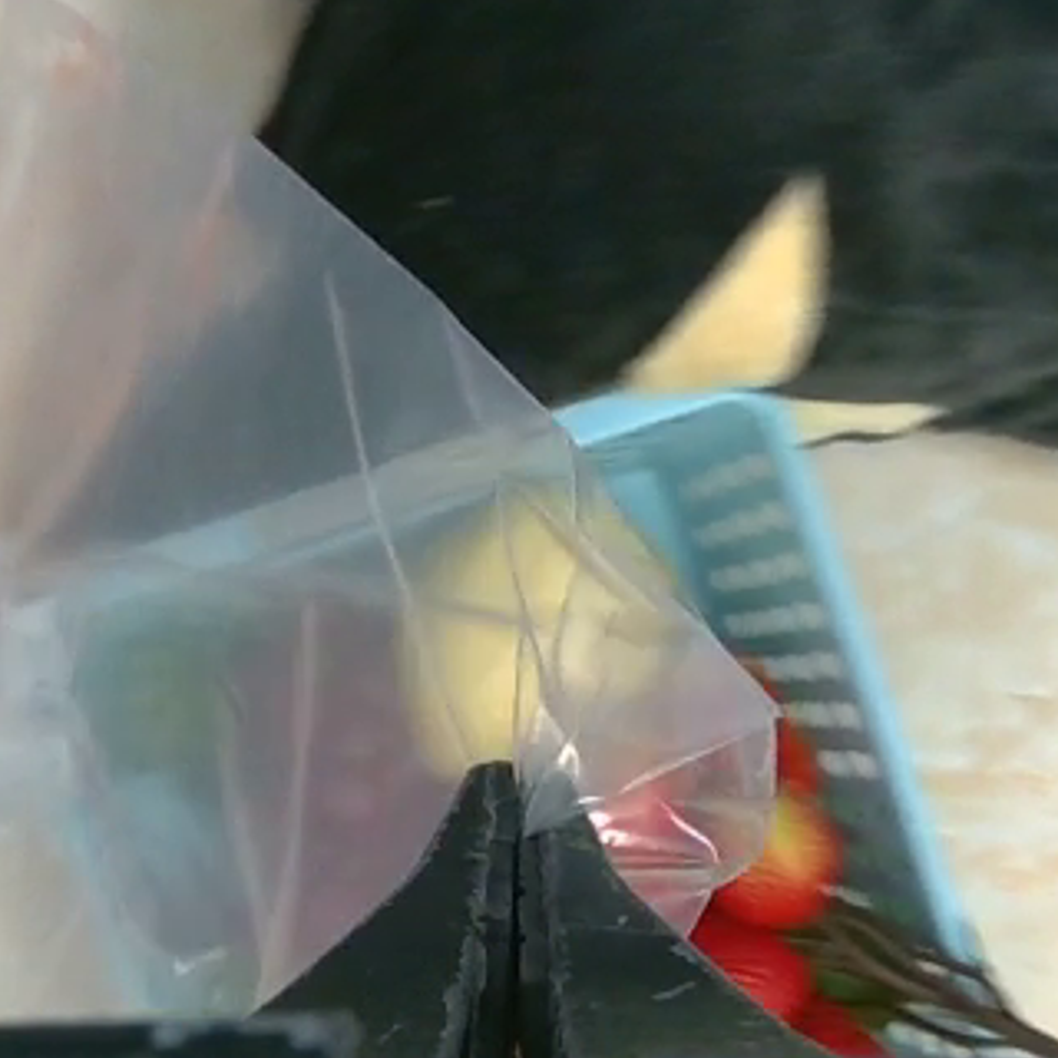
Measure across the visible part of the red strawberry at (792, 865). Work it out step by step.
Physical span: about 3.3 cm
Edge pixels: (754, 924), (825, 816)
Span in the image = sqrt((825 - 754)^2 + (924 - 816)^2) = 129 px
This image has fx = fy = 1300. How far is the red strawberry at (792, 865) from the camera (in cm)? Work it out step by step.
Depth = focal length * physical span / span in the image = 1300 * 3.3 / 129 = 33.3 cm
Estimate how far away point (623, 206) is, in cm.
27.4
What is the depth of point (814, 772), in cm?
36.2
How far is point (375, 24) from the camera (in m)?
0.274
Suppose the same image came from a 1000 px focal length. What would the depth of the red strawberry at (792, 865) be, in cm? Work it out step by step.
Depth = focal length * physical span / span in the image = 1000 * 3.3 / 129 = 25.6 cm
